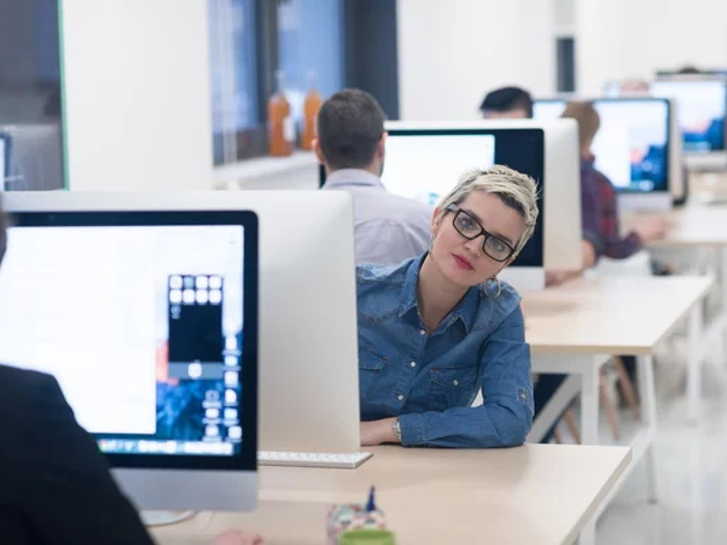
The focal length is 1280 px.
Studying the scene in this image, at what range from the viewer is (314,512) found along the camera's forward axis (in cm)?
182

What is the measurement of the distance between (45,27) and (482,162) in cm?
119

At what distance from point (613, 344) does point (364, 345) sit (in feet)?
3.31

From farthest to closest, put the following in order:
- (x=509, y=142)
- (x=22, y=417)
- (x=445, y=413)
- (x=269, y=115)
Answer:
(x=269, y=115) → (x=509, y=142) → (x=445, y=413) → (x=22, y=417)

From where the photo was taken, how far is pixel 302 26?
6407 millimetres

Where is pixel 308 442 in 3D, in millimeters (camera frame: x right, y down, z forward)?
(-78, 244, 1848)

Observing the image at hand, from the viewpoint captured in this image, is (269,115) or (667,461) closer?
(667,461)

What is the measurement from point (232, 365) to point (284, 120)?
4394 mm

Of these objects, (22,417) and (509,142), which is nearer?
(22,417)

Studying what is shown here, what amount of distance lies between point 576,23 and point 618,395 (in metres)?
6.05

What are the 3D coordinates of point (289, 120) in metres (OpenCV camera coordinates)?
(-0.34, -0.71, 5.97)

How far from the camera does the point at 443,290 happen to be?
219 cm

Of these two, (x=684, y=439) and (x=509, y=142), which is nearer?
(x=509, y=142)

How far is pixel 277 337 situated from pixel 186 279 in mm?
232

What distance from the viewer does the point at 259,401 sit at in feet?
6.08

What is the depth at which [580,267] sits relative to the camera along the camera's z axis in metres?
3.59

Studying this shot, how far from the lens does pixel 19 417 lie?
1239 millimetres

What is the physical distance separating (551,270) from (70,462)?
8.70 ft

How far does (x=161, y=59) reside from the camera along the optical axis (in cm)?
387

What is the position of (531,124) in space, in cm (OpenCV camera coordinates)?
(44, -39, 337)

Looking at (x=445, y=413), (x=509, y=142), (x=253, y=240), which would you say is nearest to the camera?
(x=253, y=240)

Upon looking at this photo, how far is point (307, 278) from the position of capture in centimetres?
181

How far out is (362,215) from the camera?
119 inches
